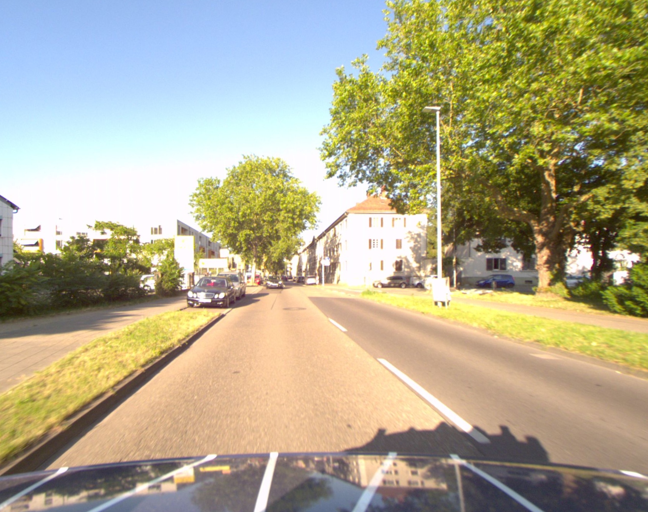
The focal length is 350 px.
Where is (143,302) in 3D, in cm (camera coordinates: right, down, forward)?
(-883, 226, 1580)

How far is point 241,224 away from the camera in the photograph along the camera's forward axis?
145 ft

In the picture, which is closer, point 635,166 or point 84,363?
point 84,363

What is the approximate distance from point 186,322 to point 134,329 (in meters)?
1.81

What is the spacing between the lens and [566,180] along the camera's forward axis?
79.3ft

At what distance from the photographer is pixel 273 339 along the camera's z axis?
8544 millimetres

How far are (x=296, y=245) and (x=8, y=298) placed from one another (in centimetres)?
6544

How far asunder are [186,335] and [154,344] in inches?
54.1

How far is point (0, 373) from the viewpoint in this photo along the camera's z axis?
15.7 ft

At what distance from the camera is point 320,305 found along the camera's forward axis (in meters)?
17.8

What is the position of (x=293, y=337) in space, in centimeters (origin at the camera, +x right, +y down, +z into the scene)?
(-86, 210, 886)

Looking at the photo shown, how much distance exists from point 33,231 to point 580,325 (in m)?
84.2

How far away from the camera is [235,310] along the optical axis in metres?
15.4

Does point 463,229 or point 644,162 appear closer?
point 644,162

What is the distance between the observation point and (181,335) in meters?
8.29

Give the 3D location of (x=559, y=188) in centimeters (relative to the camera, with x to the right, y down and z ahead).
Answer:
(1288, -372, 2213)

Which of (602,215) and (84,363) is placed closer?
(84,363)

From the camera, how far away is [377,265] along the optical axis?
48.1 meters

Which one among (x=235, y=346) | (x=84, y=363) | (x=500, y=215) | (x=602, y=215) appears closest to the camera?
(x=84, y=363)

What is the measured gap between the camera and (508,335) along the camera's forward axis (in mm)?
9511

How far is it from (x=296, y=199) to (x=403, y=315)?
28800mm

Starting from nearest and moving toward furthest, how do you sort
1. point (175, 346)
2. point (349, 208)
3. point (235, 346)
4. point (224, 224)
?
point (175, 346) < point (235, 346) < point (224, 224) < point (349, 208)

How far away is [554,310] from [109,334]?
1736cm
